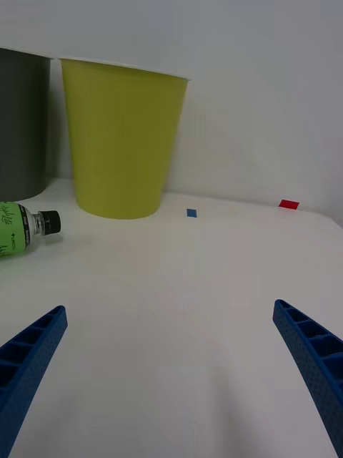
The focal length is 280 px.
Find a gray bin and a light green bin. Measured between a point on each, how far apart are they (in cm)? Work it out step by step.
Gray bin: at (21, 122), depth ≈ 43.1 cm
Light green bin: at (121, 135), depth ≈ 40.5 cm
Difference in the image plane ≈ 16.3 cm
Depth difference = 43.1 - 40.5 = 2.6 cm
Distance = sqrt(difference in the image plane^2 + depth difference^2) = sqrt(16.3^2 + 2.6^2) = 16.5 cm
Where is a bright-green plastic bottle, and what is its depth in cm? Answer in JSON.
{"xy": [15, 225], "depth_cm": 32.0}
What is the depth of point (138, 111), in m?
0.39
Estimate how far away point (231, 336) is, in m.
0.28
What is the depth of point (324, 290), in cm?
38.5
